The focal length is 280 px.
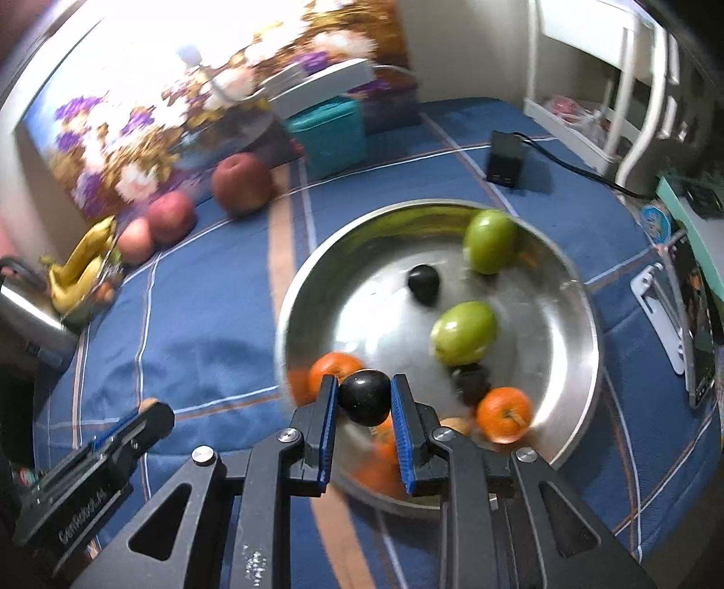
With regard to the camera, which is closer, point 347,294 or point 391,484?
point 391,484

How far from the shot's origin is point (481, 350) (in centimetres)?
16.4

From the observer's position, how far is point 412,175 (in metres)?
0.285

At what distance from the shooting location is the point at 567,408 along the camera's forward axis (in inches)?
5.55

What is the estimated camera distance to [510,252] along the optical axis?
7.33 inches

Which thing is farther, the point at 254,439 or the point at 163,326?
the point at 163,326

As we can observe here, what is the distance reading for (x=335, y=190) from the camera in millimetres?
294

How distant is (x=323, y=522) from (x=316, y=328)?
0.150 m

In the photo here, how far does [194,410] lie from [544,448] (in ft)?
0.932

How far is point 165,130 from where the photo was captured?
0.253m

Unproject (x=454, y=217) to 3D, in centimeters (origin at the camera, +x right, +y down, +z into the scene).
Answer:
(8.0, -8.1, 21.8)

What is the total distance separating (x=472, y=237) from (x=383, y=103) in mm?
266

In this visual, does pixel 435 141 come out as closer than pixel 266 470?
No

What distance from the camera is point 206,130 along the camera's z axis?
0.912 feet

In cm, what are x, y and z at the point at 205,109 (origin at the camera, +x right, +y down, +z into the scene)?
(-20.8, -27.0, 25.4)

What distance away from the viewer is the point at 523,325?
0.190m

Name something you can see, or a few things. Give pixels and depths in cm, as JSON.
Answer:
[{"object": "dark plum", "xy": [364, 397], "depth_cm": 11.7}]

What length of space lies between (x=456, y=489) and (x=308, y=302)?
0.574ft
